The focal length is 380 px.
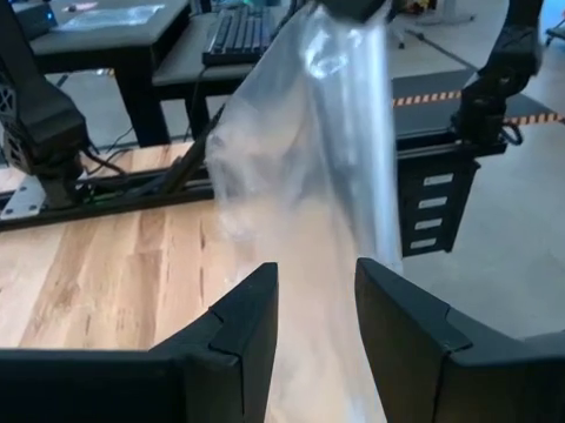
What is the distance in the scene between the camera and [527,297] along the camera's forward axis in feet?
4.553

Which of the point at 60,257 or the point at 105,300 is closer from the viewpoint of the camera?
the point at 105,300

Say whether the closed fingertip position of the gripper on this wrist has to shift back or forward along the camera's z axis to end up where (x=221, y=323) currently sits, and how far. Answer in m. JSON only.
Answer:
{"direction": "back", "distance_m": 0.042}

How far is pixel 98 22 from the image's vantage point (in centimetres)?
86.8

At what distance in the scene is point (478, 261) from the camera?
1.546 meters

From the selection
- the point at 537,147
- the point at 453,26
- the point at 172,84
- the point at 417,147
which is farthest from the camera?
the point at 453,26

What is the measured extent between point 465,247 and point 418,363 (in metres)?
1.730

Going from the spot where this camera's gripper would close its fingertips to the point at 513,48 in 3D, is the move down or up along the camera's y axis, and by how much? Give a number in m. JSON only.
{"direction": "up", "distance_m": 0.228}

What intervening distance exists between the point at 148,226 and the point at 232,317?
1.526 ft

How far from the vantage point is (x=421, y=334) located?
66 mm

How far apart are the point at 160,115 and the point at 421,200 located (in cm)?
59.3

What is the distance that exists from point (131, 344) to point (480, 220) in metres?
1.747

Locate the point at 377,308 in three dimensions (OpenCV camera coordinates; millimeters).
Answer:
(21, 22, 86)

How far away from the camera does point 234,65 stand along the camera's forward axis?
80.2 cm

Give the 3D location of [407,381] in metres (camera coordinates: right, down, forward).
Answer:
(0.024, 0.032, 0.072)

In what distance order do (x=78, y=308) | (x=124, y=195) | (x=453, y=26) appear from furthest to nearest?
(x=453, y=26)
(x=124, y=195)
(x=78, y=308)

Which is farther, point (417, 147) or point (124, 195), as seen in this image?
point (417, 147)

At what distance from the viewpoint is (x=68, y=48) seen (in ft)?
2.482

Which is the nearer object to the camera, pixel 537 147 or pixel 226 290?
pixel 226 290

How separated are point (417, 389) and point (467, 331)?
0.047ft

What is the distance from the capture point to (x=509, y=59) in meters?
0.488

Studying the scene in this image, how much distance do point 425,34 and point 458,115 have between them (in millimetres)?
4111

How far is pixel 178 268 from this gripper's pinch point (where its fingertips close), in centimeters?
35.9

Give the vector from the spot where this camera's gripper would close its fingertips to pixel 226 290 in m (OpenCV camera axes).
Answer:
(-0.071, 0.066, 0.301)

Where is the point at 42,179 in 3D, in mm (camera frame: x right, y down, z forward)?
(-310, -42, 491)

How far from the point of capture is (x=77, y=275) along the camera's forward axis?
1.445 ft

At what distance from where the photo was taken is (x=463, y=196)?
1.984 ft
